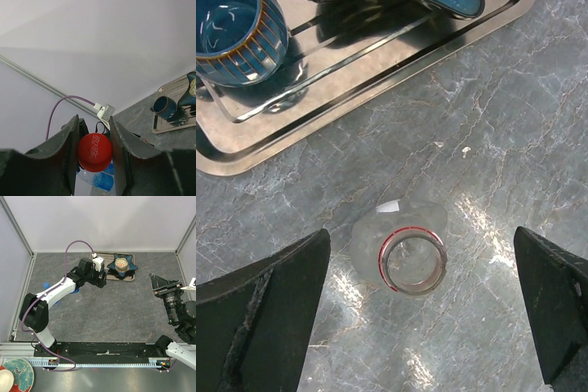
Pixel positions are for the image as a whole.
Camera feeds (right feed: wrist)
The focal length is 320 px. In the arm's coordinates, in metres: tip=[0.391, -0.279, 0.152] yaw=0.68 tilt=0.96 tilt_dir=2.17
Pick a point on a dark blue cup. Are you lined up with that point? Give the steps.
Dark blue cup: at (225, 32)
Where the gripper would land if lowered vertically: (421, 237)
Error right in the image ~ -0.140 m
Error up in the image ~ 0.151 m
Image right, in the arm's axes = (cos(yaw), sin(yaw)) = (cos(0.68), sin(0.68)) = (0.778, 0.629)
Image up, in the arm's axes = (-sin(yaw), cos(yaw)) = (-0.629, 0.778)
Move = error right * image right + error up * image up = -0.140 * (0.778, 0.629) + 0.151 * (-0.629, 0.778) = (-0.204, 0.029) m
New position = tip + move = (0.391, -0.279) + (-0.204, 0.029) = (0.187, -0.250) m
Distance to move = sqrt((-0.204)**2 + 0.029**2) = 0.206 m
Lined up (within 0.02 m)? 0.206 >= 0.02, so no
